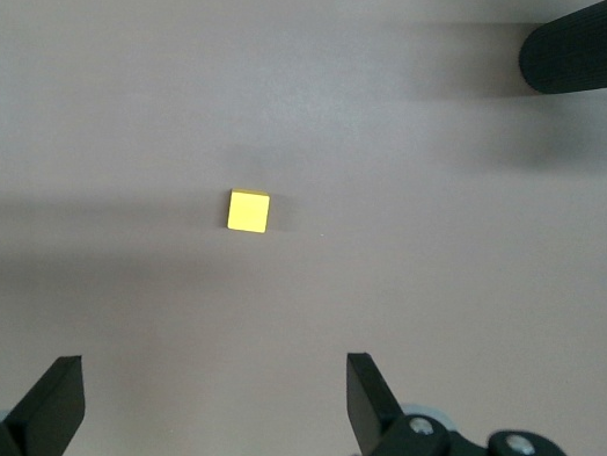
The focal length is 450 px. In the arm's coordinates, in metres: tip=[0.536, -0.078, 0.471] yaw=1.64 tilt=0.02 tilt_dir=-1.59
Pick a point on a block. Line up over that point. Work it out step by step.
Block: at (249, 211)
Where the gripper would land: (241, 207)
Error right in the picture ≈ 0.012 m
Error up in the picture ≈ -0.006 m
Picture right, in the arm's axes = (cos(yaw), sin(yaw)) = (cos(1.64), sin(1.64)) = (-0.069, 0.998)
Picture up, in the arm's axes = (-sin(yaw), cos(yaw)) = (-0.998, -0.069)
Move = error right * picture right + error up * picture up = 0.012 * (-0.069, 0.998) + (-0.006) * (-0.998, -0.069) = (0.005, 0.012) m
New position = tip + move = (0.536, -0.078) + (0.005, 0.012) = (0.541, -0.066) m
Length of the move = sqrt(0.005^2 + 0.012^2) = 0.013 m
Lined up already (within 0.02 m)? 0.013 < 0.02, so yes
